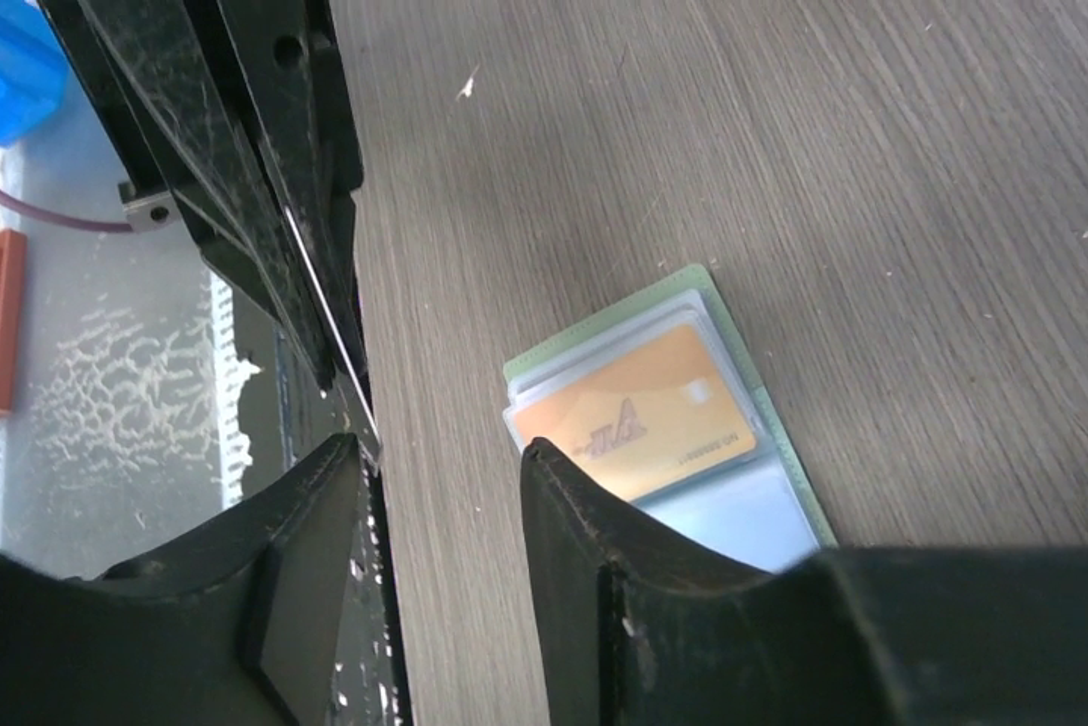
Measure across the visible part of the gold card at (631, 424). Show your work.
Physical size: about 5.3 cm
Edge pixels: (601, 367), (664, 485)
Size in pixels = sqrt((664 - 601)^2 + (485 - 367)^2) = 134 px
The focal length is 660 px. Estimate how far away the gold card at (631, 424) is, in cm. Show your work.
Distance from the camera = focal length * physical size / size in pixels = 660 * 5.3 / 134 = 26.1 cm
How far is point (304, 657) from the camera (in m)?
0.091
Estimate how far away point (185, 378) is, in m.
0.479
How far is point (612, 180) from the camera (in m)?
0.311
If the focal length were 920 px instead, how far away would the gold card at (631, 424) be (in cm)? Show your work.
Distance from the camera = focal length * physical size / size in pixels = 920 * 5.3 / 134 = 36.4 cm
